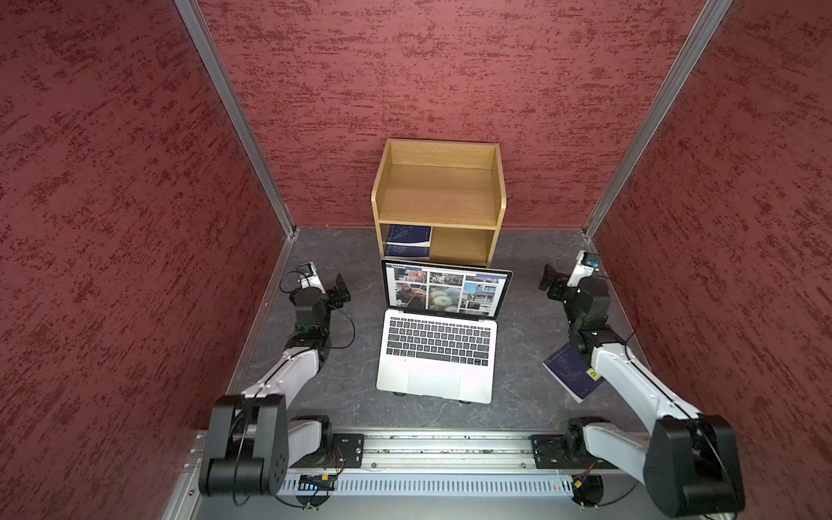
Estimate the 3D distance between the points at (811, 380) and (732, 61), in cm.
66.6
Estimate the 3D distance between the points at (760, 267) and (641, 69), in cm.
56.1
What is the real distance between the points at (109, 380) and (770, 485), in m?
1.260
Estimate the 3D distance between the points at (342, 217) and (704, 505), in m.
1.175
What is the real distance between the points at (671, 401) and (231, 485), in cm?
61.8
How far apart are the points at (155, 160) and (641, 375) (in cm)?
100.3
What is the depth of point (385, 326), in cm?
85.6
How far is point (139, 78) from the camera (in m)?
0.614
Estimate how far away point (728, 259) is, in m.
0.704
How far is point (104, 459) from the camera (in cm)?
55.0
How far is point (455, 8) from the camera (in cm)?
71.7
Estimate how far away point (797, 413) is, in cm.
57.1
